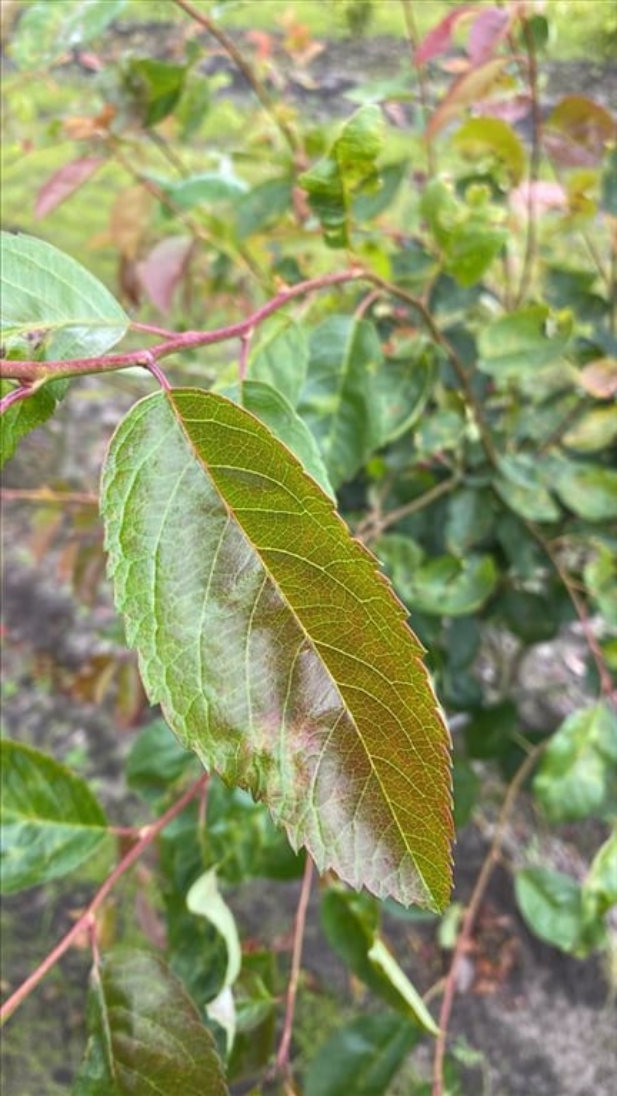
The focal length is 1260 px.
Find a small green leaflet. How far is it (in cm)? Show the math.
Position in the image: (277, 642)
Opposite edges: (140, 403), (432, 904)
Span in pixels = sqrt((432 - 140)**2 + (904 - 403)**2) = 580 px
True span ~ 7.0 cm
Depth = focal length * true span / span in pixels = 1260 * 7.0 / 580 = 15.2 cm
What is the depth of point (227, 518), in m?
0.15
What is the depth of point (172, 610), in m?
0.15
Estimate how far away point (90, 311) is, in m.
0.17
